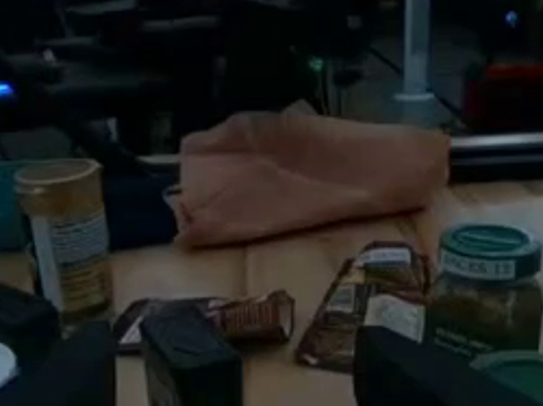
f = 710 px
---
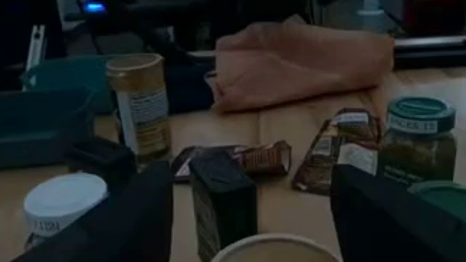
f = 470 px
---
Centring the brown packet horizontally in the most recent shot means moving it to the left.
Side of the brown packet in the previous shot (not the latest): right.
